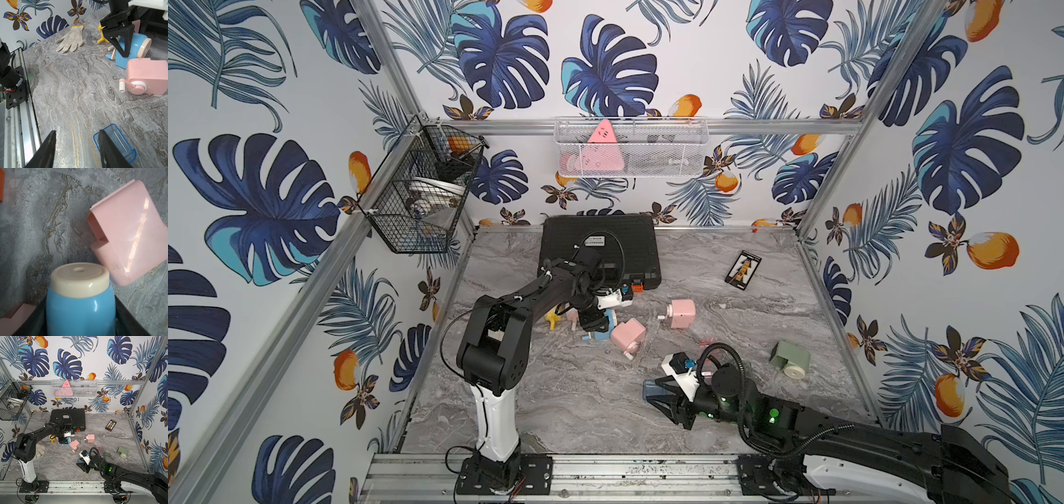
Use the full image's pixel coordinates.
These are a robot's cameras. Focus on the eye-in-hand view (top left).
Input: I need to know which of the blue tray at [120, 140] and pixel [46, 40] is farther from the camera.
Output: pixel [46, 40]
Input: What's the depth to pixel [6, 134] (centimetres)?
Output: 23.7 cm
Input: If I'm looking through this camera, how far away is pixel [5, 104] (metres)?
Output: 0.296 m
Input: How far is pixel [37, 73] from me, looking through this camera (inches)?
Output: 14.6 in
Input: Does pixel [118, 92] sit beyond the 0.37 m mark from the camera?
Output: no
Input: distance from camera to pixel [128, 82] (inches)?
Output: 8.0 in
